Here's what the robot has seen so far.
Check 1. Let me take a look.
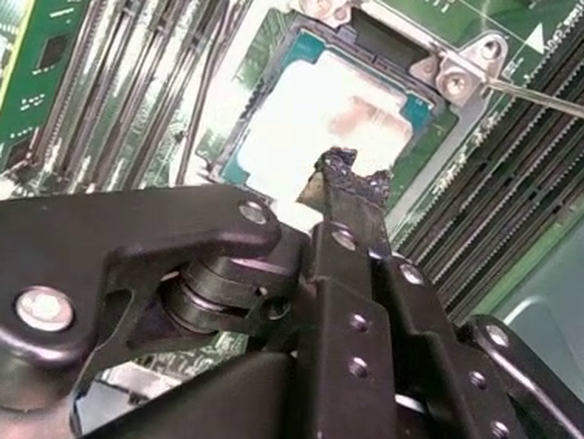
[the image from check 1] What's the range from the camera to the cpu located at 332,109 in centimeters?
Around 18.0 centimetres.
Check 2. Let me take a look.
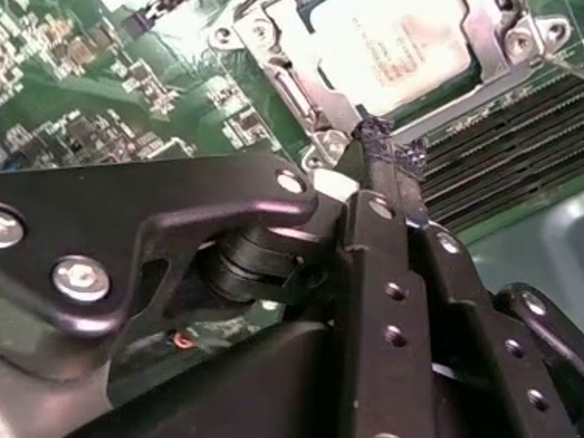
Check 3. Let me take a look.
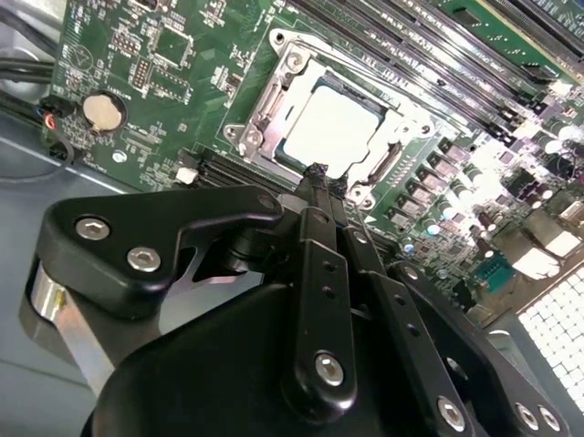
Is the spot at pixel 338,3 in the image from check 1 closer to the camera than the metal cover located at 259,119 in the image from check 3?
Yep.
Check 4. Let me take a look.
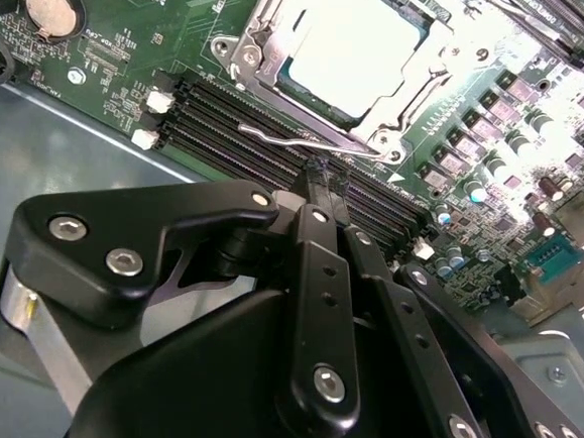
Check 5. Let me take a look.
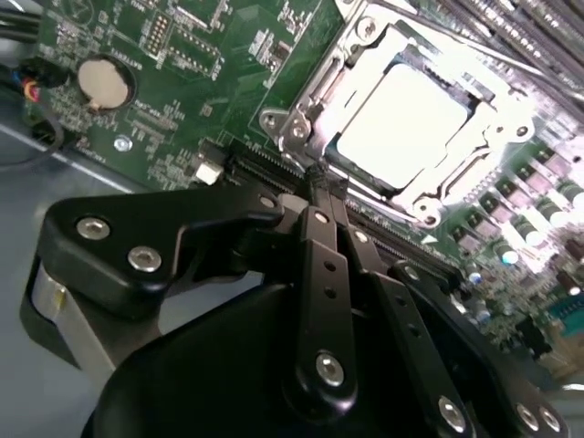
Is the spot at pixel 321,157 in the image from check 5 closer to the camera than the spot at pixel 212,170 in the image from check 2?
Nope.
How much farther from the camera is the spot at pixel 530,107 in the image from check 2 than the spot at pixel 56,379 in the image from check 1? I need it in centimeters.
14.0 centimetres.
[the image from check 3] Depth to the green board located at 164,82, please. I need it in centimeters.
Around 19.1 centimetres.
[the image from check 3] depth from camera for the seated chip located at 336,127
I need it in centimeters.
Around 19.5 centimetres.
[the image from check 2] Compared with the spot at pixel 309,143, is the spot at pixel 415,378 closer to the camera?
Yep.
